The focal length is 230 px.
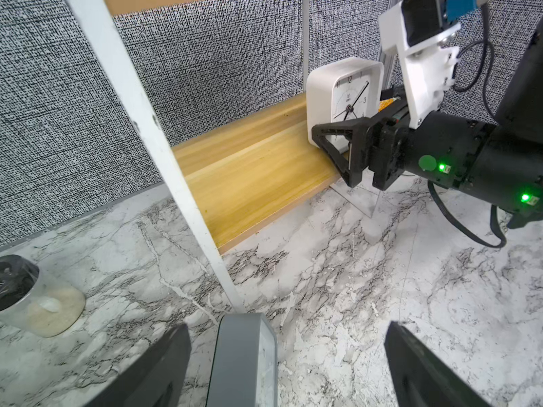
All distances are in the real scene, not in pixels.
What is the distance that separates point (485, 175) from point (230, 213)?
8.82 inches

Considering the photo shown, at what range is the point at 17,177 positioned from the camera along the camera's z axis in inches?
17.97

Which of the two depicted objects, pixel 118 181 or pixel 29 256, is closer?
pixel 29 256

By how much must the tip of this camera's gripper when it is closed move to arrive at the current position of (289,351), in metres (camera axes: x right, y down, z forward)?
(0.019, 0.128, 0.196)

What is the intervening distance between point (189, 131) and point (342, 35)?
0.483 m

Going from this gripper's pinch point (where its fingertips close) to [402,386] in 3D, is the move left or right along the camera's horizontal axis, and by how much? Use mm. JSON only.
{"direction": "right", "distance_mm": 41}

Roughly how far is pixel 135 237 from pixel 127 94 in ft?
1.282

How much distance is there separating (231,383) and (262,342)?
0.041 meters

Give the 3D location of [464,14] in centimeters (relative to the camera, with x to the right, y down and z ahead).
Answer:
(14.0, -12.9, 15.9)

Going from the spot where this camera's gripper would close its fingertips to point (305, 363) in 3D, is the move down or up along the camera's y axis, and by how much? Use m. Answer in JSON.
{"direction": "down", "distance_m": 0.137}

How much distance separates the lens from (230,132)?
350mm

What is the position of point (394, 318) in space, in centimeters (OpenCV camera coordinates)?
(16.9, 14.9, 30.1)

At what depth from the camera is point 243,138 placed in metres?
0.335

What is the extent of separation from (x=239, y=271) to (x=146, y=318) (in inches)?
5.66

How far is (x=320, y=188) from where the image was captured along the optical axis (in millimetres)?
263

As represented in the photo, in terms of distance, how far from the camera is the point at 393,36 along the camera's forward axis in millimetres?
181

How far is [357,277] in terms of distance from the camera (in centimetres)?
34.4

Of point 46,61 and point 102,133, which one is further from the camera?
point 102,133

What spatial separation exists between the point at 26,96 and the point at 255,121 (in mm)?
394

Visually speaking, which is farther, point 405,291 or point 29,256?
point 29,256

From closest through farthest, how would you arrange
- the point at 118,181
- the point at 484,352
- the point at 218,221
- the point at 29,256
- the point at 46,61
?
the point at 218,221 → the point at 484,352 → the point at 46,61 → the point at 29,256 → the point at 118,181

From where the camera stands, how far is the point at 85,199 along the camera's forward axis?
519 millimetres

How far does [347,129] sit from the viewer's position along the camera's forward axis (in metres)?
0.214

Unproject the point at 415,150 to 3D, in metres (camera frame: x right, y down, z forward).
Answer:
(0.133, -0.045, 0.202)

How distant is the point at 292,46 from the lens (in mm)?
585

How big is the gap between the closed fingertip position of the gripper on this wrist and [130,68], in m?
0.131

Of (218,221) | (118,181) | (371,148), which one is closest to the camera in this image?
(371,148)
